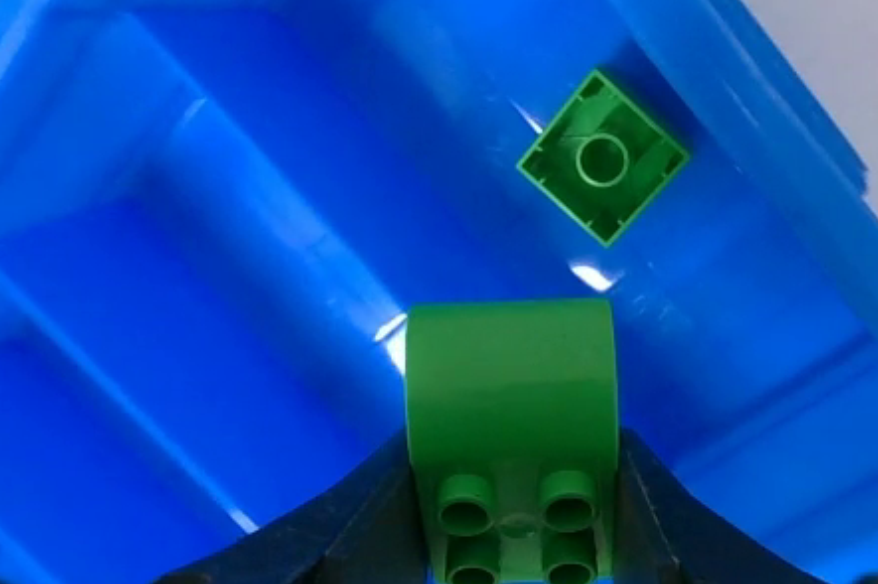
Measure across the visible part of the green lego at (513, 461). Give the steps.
Actual size ~ 5.0 cm
Opposite edges: (508, 304), (518, 580)
Size in pixels = sqrt((518 - 508)**2 + (580 - 304)**2) = 276 px
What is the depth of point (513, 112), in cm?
21.3
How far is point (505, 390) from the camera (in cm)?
12.6
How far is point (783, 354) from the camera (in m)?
0.221
